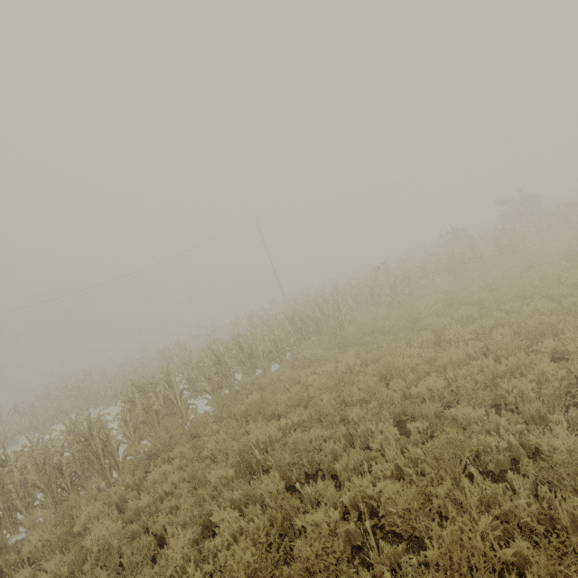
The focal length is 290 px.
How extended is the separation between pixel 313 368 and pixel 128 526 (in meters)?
5.85

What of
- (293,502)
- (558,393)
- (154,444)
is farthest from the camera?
(154,444)

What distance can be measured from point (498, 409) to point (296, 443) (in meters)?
3.51

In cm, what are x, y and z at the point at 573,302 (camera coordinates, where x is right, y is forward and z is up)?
(695, 707, -34)

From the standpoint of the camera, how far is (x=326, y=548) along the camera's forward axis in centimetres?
300

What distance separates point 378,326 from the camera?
10.5 meters

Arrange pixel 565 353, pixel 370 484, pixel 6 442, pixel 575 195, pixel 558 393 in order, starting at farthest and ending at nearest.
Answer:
pixel 575 195 → pixel 6 442 → pixel 565 353 → pixel 558 393 → pixel 370 484

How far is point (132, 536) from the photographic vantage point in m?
4.76

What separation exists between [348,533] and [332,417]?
2.27 m

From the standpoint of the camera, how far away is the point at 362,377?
7180 millimetres

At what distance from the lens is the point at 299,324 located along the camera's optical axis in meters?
13.6

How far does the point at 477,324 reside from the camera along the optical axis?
7.13 meters

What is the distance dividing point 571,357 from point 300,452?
4.99 metres

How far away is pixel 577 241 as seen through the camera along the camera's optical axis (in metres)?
12.8

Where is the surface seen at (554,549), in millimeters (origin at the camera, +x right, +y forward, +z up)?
(2318, 2527, -2279)

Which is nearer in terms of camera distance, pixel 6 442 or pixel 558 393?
pixel 558 393

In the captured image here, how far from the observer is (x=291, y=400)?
22.6ft

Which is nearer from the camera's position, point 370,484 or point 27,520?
point 370,484

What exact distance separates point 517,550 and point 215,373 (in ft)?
29.0

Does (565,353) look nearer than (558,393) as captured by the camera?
No

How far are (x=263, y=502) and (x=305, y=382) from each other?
155 inches

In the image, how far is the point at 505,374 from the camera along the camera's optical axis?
5.18 m
